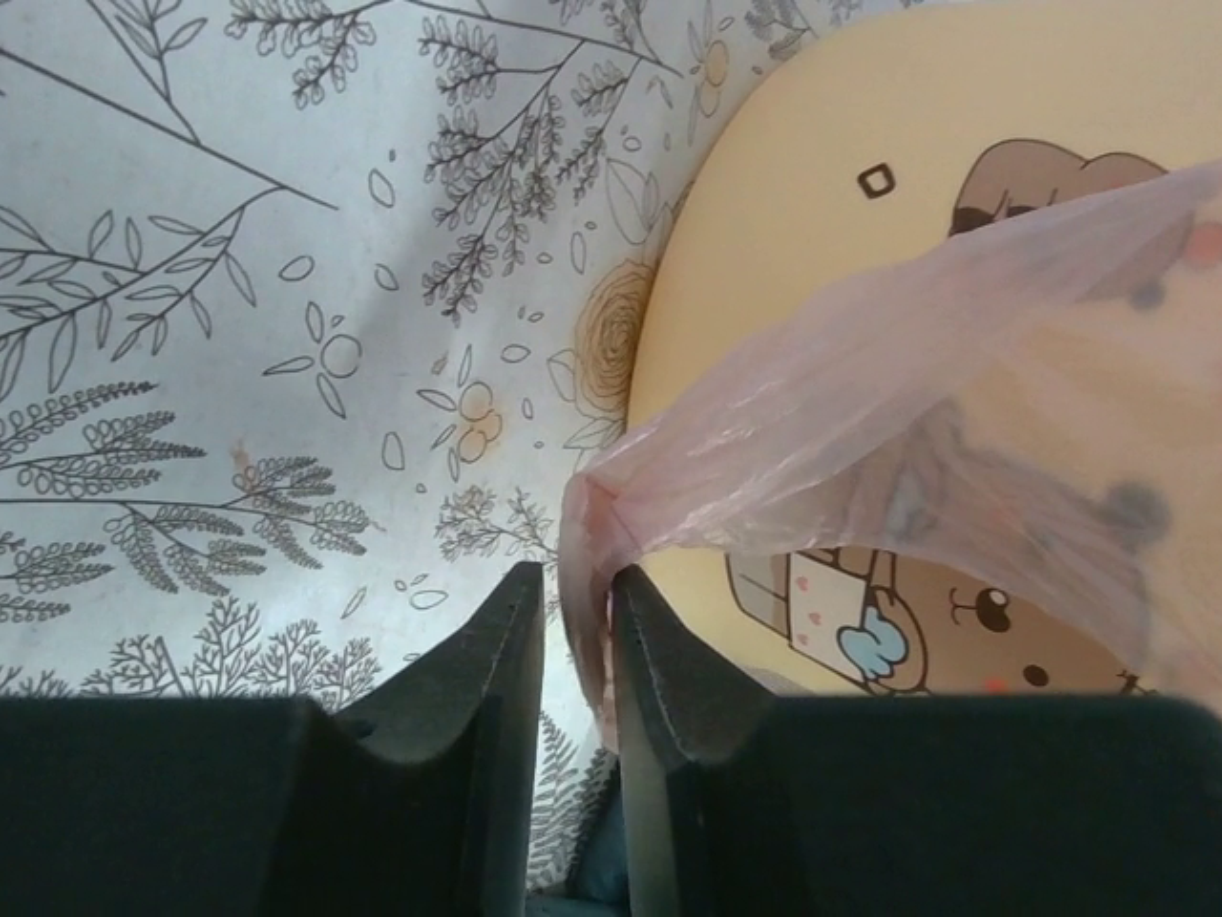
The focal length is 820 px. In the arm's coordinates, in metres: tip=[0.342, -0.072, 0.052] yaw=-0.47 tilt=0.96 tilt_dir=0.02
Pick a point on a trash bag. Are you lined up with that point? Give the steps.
Trash bag: pixel (1068, 409)
Going straight down, the gripper lands at: (426, 500)
Gap right in the image ≈ 0.043 m
Gap up in the image ≈ 0.035 m
Image right, in the arm's axes = (cos(yaw), sin(yaw)) = (cos(-0.47), sin(-0.47)) = (0.892, -0.453)
Image up, in the arm's axes = (-sin(yaw), cos(yaw)) = (0.453, 0.892)
Move = gap right × image right + gap up × image up = 0.043 × (0.892, -0.453) + 0.035 × (0.453, 0.892) = (0.054, 0.012) m
Target = tip + move = (0.342, -0.072) + (0.054, 0.012) = (0.396, -0.060) m
Length of the move = √(0.054² + 0.012²) = 0.055 m
Lined up (within 0.02 m)? 0.055 ≥ 0.02, so no
